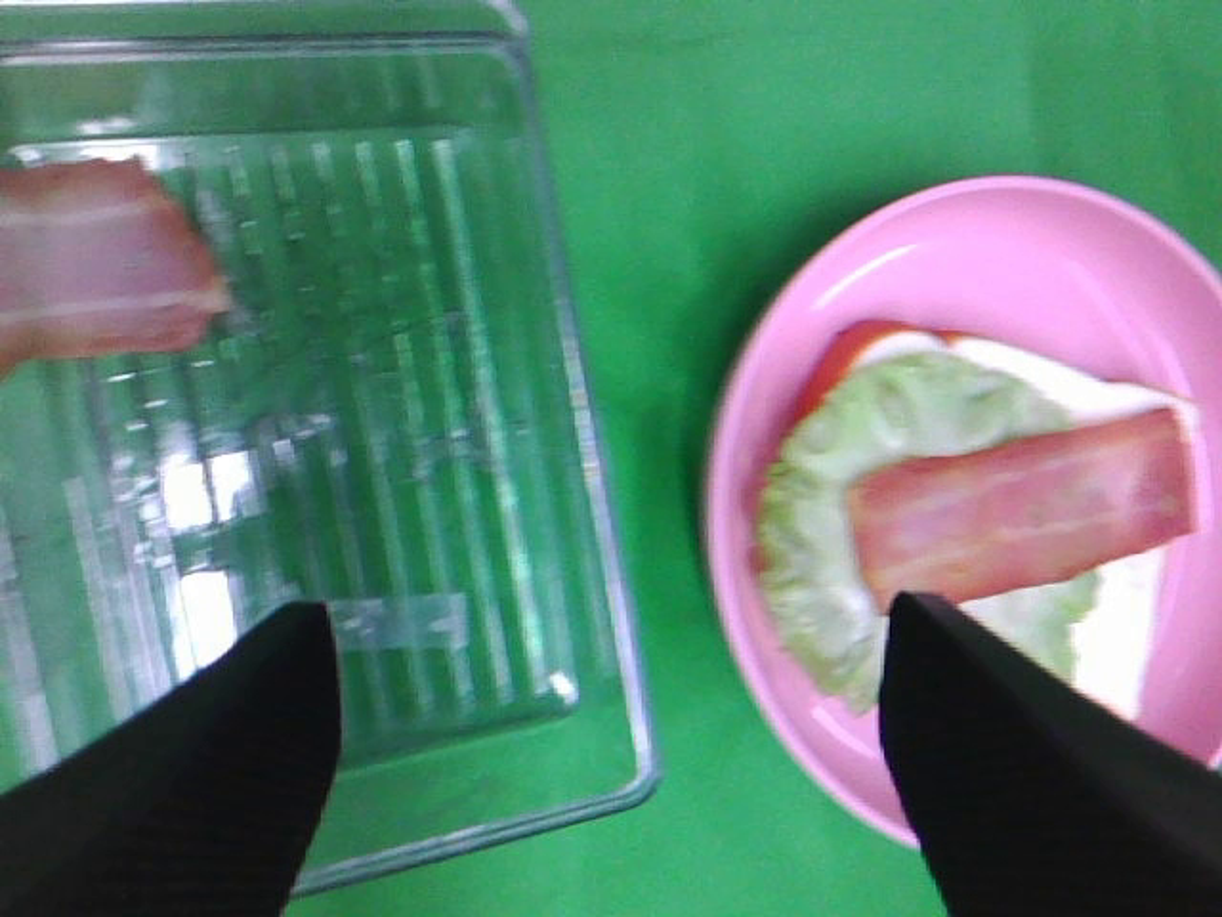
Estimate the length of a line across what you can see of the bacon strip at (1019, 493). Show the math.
Physical size ≈ 4.5 cm
Edges: (1009, 441), (1038, 583)
Apparent size = √((1038 - 1009)² + (583 - 441)²) = 145 px
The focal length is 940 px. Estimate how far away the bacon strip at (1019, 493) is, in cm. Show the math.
Distance from the camera = focal length · physical size / apparent size = 940 · 4.5 / 145 = 29.2 cm
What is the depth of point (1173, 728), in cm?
31.2
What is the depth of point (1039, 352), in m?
0.31
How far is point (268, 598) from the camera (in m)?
0.25
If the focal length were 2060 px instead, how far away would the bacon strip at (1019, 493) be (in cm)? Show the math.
Distance from the camera = focal length · physical size / apparent size = 2060 · 4.5 / 145 = 63.9 cm
